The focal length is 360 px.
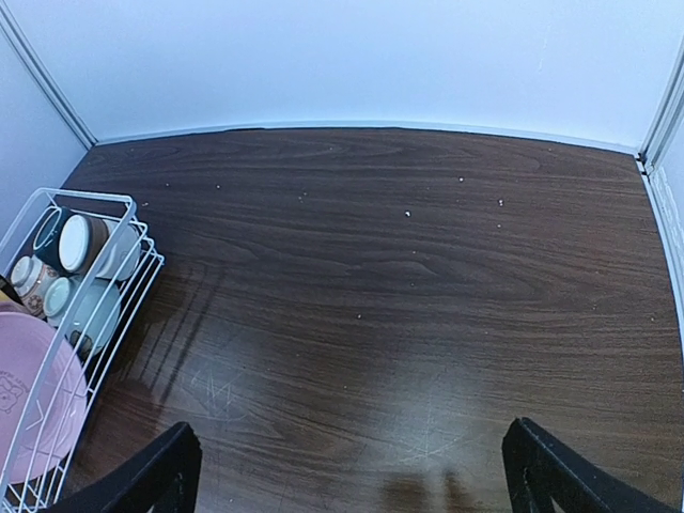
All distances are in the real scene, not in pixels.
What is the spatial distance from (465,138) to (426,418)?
0.367m

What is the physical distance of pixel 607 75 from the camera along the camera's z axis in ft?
1.169

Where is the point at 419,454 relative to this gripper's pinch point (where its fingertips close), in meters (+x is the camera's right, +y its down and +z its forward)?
(0.060, 0.115, 0.179)

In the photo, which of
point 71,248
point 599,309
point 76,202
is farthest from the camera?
point 76,202

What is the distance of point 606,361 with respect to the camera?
276 millimetres

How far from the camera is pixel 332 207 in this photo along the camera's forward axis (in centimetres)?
44.0

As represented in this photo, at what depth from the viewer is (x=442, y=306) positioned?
34.4 centimetres

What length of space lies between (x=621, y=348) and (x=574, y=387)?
69mm

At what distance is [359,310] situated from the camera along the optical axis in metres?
0.358

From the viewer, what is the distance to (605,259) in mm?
333

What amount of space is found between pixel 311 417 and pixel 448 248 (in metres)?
0.221

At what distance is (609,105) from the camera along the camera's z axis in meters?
0.389

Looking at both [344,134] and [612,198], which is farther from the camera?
[344,134]

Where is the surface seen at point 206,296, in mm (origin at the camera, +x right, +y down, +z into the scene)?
(-164, 50, 402)

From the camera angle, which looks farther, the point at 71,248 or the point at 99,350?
the point at 99,350

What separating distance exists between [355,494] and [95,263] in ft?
1.075

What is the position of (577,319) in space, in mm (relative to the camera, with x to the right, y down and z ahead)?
(228, 64, 306)

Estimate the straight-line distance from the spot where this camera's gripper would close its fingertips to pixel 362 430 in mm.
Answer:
224

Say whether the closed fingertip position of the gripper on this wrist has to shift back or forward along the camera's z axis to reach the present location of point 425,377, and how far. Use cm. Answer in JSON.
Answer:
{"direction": "forward", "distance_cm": 21.7}

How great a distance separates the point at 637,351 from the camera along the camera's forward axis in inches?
10.68

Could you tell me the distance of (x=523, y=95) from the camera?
16.98 inches

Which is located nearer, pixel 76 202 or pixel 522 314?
pixel 522 314

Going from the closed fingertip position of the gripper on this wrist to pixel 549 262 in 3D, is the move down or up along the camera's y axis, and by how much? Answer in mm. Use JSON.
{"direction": "up", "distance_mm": 46}

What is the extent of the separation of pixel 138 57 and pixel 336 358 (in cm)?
61.5

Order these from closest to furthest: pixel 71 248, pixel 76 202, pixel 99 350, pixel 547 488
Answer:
pixel 547 488, pixel 71 248, pixel 99 350, pixel 76 202

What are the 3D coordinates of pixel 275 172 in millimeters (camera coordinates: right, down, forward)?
(-102, -115, 498)

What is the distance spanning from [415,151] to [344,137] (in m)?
0.109
